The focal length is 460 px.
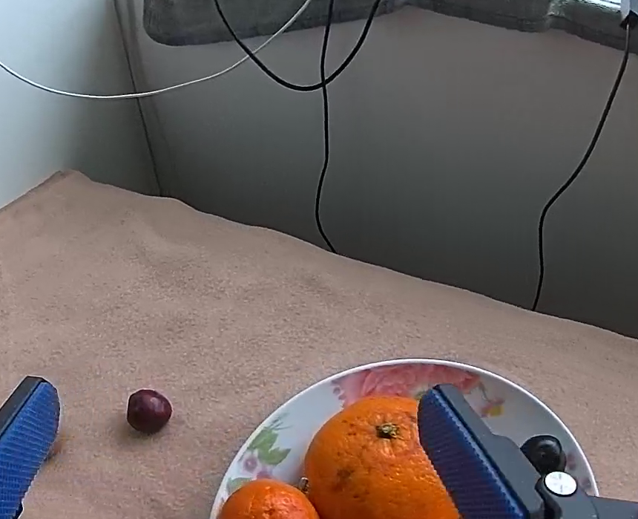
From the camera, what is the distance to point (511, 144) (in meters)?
0.363

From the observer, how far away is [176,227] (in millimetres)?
368

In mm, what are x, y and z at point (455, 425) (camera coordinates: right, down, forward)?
(32, 37, 95)

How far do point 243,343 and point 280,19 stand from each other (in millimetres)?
295

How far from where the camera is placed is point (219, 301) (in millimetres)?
303

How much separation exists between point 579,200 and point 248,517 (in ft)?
1.203

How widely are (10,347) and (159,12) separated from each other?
37.7cm

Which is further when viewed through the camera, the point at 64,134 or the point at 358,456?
the point at 64,134

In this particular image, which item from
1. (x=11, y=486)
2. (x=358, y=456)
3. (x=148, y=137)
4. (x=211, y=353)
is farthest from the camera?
(x=148, y=137)

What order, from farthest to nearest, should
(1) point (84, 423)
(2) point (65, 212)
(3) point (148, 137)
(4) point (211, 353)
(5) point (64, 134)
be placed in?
1. (3) point (148, 137)
2. (5) point (64, 134)
3. (2) point (65, 212)
4. (4) point (211, 353)
5. (1) point (84, 423)

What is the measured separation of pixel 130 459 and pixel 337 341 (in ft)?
0.465

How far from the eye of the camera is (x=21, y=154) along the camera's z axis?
0.396 metres

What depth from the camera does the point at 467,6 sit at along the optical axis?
31.4 cm

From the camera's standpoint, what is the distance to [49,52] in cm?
38.8

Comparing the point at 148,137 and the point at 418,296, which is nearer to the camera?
the point at 418,296

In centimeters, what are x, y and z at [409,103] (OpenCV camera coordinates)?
(8.4, -13.6, 38.3)

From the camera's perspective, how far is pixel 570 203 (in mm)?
366

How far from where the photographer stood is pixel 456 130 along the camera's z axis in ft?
1.239

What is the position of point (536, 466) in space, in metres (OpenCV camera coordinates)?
(0.101, 0.090, 0.173)

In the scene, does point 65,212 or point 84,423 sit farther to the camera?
point 65,212

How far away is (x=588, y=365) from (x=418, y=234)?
0.771 ft

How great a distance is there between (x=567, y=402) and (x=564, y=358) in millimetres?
34

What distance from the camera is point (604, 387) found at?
0.796ft
